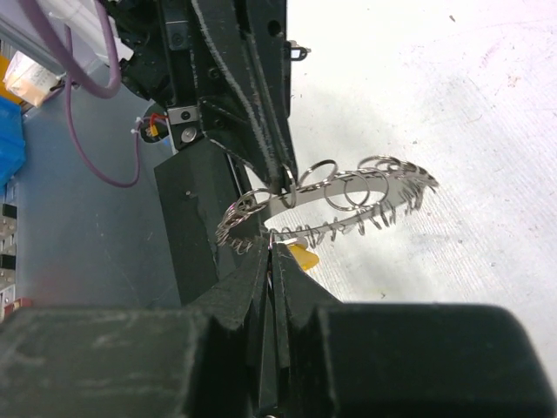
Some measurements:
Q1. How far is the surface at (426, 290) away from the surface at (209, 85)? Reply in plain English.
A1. Somewhere around 0.308 meters.

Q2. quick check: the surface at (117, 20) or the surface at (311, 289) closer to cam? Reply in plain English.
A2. The surface at (311, 289) is the nearer one.

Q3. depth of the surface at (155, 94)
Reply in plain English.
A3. 0.538 meters.

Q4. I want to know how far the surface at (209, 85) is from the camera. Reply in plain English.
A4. It's about 0.194 meters away.

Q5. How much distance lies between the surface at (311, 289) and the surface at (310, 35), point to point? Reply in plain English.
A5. About 0.544 meters, straight-line.

